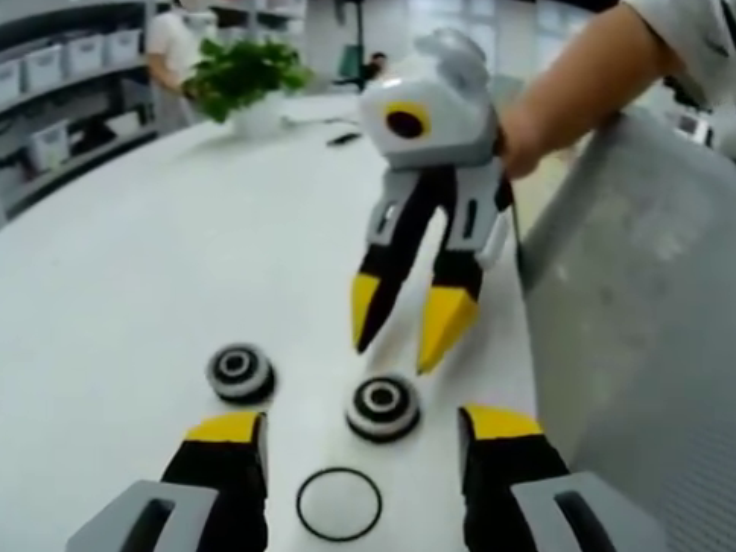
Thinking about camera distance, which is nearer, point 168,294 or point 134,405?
point 134,405

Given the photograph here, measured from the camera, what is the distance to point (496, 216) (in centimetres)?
17.1

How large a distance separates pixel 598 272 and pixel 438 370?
0.169 metres

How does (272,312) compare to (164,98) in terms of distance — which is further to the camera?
(164,98)

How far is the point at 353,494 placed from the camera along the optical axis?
0.462ft

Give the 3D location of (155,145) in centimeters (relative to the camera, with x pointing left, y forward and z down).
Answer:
(77.5, 93.0, -47.4)

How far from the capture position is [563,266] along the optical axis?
0.276m

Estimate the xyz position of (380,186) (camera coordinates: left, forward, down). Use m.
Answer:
(-0.020, 0.469, -0.133)

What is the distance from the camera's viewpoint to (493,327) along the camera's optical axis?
9.41 inches

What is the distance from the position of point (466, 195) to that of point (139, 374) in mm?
260

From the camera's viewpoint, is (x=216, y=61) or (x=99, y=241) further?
(x=216, y=61)

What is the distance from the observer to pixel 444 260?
0.177m

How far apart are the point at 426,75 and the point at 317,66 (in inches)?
212.60

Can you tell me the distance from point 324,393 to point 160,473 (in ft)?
0.389

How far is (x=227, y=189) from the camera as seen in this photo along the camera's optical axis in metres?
0.480

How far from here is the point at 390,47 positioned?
4.236 m

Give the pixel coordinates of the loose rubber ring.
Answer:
(339, 505)

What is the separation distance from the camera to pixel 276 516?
0.128 m
